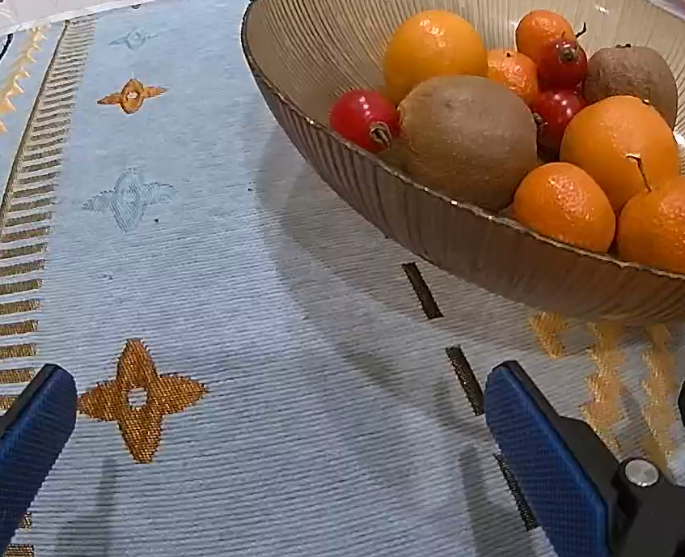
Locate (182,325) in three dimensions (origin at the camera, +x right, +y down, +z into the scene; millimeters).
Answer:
(-55, 17, 167)

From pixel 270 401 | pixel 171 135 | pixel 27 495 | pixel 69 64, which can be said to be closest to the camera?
pixel 27 495

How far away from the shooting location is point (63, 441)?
0.324 ft

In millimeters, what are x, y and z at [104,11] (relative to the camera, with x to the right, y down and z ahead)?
(-214, -243, 372)

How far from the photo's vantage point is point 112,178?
217mm

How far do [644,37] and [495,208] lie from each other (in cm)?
18.4

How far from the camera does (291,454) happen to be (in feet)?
0.461

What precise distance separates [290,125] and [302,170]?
8.8 cm

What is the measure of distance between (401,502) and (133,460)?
0.079 meters

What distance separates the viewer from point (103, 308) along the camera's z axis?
16.9 centimetres

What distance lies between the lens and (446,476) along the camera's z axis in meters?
0.138

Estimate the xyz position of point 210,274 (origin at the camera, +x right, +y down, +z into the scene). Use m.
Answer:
(-0.049, -0.001, 0.183)

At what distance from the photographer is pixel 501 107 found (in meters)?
0.178

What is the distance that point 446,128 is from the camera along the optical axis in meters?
0.174

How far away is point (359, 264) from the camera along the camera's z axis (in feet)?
0.624

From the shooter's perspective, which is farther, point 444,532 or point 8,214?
point 8,214

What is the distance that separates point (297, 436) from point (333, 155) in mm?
82

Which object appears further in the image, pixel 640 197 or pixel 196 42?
pixel 196 42

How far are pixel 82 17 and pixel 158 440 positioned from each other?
40.9cm

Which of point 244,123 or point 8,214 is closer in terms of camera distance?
point 8,214

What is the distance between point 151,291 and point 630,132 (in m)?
0.198

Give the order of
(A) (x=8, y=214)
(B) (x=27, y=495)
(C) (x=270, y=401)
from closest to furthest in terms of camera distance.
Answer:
(B) (x=27, y=495), (C) (x=270, y=401), (A) (x=8, y=214)

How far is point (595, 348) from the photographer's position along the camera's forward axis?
168 millimetres
